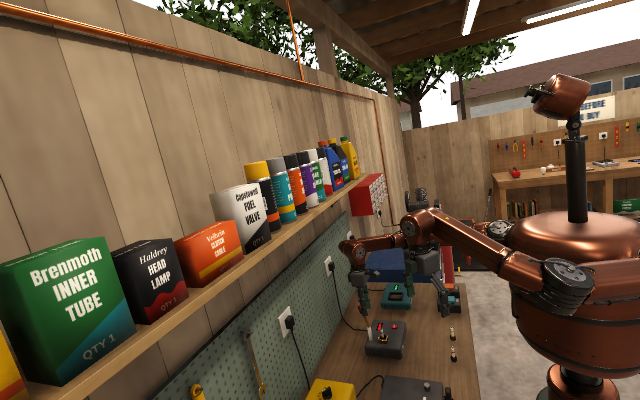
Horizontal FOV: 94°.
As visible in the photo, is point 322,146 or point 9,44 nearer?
point 9,44

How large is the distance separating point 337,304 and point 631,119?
4742mm

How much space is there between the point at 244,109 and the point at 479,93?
26.810m

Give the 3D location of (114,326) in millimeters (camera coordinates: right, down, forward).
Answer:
(-283, 174, 414)

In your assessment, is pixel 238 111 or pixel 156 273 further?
pixel 238 111

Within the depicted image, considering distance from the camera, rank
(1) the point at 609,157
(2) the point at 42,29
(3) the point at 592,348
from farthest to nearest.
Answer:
(1) the point at 609,157, (3) the point at 592,348, (2) the point at 42,29

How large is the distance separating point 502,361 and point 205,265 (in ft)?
8.355

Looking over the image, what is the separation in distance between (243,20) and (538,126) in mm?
6417

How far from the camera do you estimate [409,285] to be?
0.997 m

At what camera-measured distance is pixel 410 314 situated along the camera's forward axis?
1570 millimetres

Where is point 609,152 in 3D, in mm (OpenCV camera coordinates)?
(3848, -631, 3996)

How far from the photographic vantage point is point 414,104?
30.244 ft

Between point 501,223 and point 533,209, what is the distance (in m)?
3.671

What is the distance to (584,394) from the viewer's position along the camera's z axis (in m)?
1.091

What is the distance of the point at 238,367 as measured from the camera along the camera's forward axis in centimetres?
88.1

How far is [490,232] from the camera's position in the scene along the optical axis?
4.034 ft

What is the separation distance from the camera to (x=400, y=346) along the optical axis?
1276mm

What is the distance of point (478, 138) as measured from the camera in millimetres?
4535

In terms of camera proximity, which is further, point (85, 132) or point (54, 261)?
point (85, 132)

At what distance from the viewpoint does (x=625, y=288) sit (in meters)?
0.696

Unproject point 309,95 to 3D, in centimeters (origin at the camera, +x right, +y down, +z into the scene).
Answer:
(-5.6, -56.1, 161.4)

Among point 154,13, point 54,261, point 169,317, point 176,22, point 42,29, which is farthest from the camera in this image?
point 176,22

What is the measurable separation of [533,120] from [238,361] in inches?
194.01
